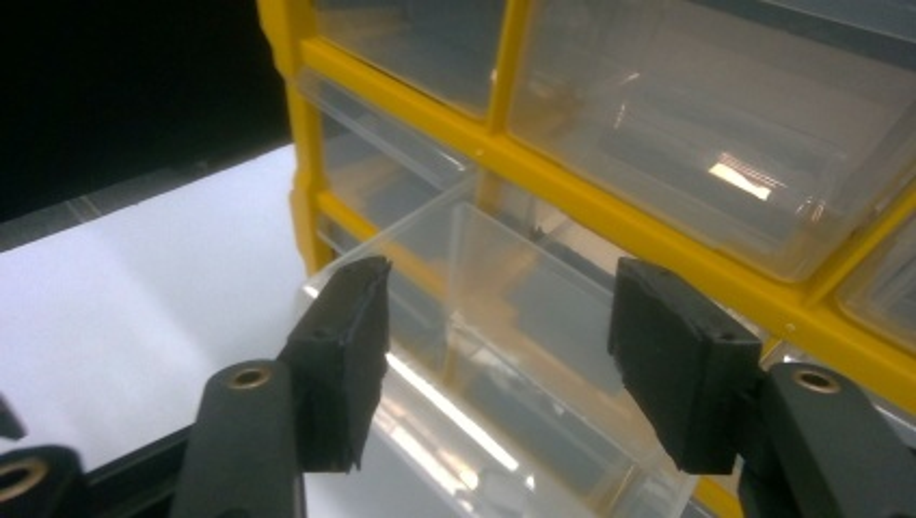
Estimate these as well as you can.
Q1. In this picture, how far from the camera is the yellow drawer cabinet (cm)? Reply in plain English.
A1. The distance from the camera to the yellow drawer cabinet is 13.3 cm.

